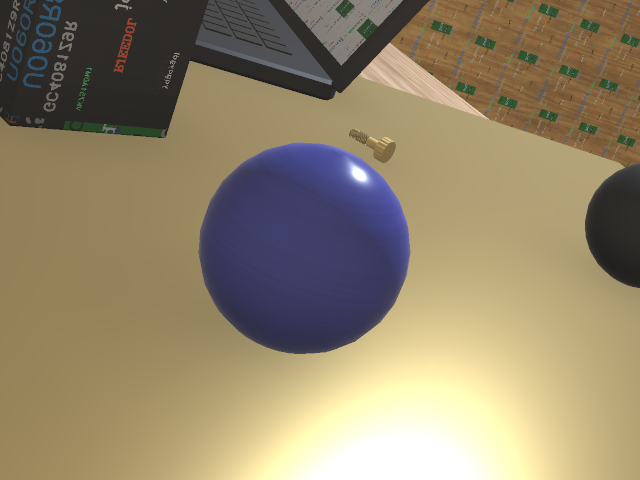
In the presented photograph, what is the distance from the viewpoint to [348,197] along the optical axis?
0.237 metres

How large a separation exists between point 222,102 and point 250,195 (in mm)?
240

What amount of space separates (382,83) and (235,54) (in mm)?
167

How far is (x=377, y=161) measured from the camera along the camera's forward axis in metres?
0.473

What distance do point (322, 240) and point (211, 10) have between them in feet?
1.331

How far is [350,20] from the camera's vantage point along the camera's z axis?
1.904 feet

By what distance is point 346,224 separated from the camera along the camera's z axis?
0.234 metres

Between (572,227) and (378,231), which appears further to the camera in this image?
(572,227)

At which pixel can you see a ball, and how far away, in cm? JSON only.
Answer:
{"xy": [304, 248], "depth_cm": 23.1}

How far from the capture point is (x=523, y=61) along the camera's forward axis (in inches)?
148.58

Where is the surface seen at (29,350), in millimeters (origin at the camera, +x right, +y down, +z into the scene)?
(-67, 26, 222)

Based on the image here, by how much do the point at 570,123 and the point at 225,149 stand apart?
12.161ft

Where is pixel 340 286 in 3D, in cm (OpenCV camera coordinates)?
(0.5, 1.1, 23.5)

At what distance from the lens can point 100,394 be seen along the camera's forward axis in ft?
0.710

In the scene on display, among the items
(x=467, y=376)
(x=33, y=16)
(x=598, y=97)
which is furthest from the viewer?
(x=598, y=97)

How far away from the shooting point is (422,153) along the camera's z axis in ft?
1.705

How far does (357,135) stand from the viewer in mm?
479

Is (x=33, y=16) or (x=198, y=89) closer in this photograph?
(x=33, y=16)
